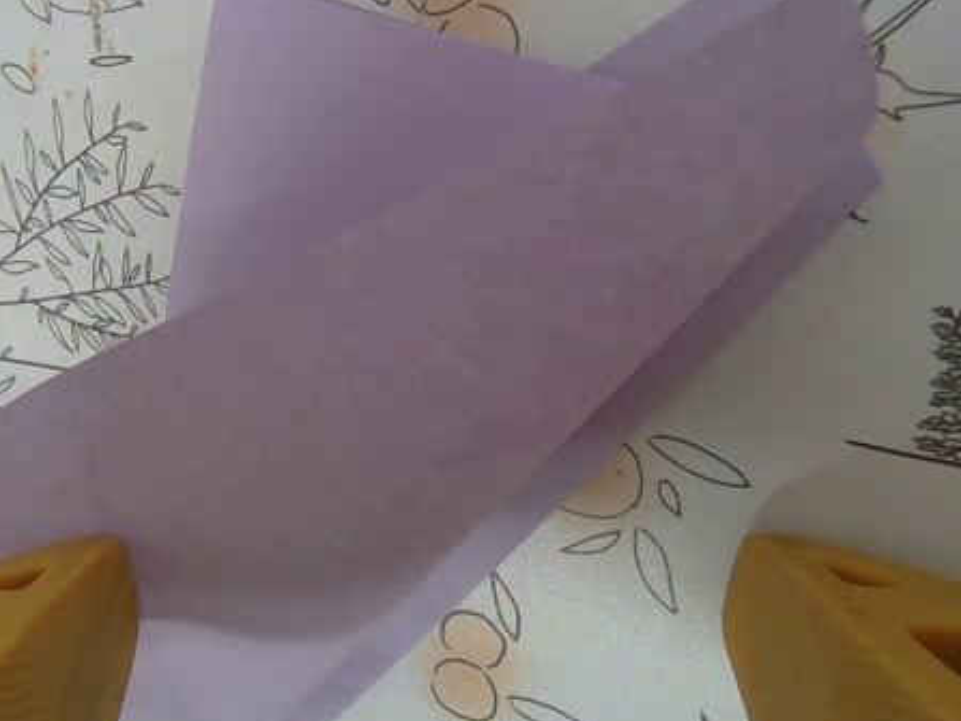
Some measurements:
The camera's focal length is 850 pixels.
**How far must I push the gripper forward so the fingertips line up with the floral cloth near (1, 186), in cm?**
That'd be 5.7 cm.

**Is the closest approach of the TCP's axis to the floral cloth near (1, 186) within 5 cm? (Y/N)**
N

